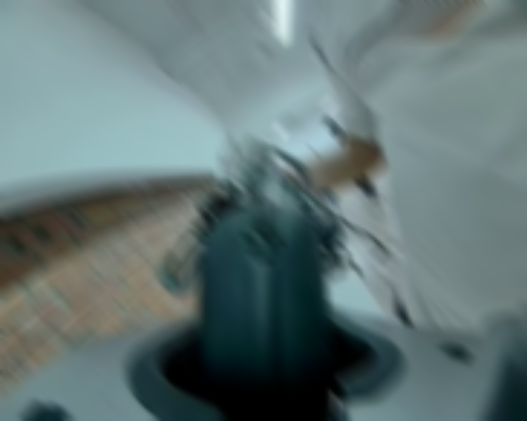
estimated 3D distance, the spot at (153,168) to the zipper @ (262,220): 68cm.
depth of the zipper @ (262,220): 8cm.
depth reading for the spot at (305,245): 8cm.
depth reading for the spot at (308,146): 372cm.
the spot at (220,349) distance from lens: 6cm.
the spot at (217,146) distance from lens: 171cm.
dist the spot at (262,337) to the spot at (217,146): 189cm.
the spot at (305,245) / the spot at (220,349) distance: 7cm.
